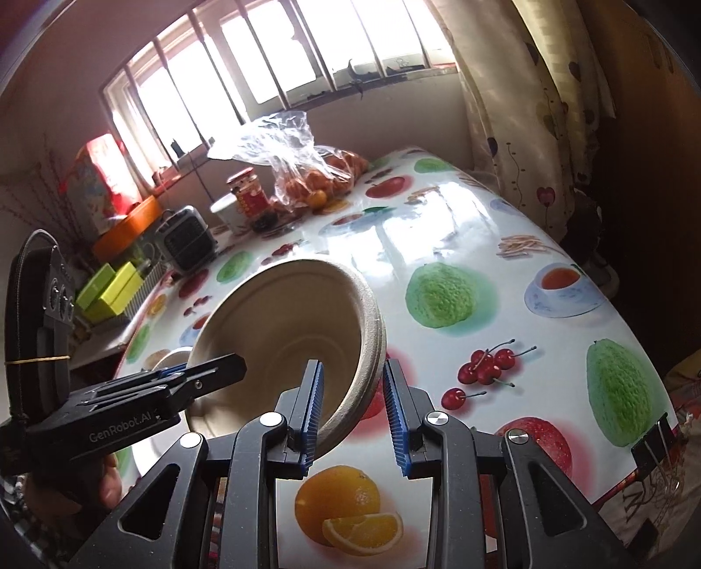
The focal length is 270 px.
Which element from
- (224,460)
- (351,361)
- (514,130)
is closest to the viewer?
(224,460)

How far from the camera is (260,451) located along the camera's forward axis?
0.208 ft

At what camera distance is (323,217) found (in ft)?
1.59

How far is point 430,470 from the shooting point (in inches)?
2.56

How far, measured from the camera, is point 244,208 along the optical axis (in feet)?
1.68

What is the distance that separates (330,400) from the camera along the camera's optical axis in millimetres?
153

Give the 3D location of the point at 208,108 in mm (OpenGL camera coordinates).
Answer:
(-423, 569, -579)

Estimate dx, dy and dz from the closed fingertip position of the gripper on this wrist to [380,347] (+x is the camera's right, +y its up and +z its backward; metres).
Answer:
(0.012, 0.015, 0.016)

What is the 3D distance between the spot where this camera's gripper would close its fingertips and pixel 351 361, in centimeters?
3.0

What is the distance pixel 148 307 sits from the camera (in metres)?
0.51

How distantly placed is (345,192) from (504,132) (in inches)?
14.13

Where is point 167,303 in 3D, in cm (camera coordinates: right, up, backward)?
(-39.3, -1.2, -48.6)

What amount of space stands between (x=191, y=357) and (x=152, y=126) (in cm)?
88.7

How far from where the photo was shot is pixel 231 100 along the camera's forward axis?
56.5cm

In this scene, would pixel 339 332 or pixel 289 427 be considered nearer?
pixel 289 427

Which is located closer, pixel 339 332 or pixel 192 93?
pixel 339 332

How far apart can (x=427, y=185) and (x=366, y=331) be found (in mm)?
390

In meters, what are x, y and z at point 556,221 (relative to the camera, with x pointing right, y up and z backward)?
(0.420, 0.155, -0.415)

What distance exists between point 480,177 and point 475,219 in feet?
1.54

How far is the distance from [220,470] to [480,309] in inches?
9.00

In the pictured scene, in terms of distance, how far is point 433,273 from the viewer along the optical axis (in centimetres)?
28.1

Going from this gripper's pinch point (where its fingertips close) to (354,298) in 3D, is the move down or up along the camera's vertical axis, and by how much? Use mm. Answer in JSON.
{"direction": "up", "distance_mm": 36}

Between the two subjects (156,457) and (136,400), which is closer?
(136,400)

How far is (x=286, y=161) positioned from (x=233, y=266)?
248 mm

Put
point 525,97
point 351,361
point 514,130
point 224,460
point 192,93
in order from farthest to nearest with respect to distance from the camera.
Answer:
point 192,93 > point 514,130 > point 525,97 > point 351,361 > point 224,460

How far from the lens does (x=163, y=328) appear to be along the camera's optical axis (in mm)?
416

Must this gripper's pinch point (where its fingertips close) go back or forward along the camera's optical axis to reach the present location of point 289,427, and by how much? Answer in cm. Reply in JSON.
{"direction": "back", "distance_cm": 5.3}
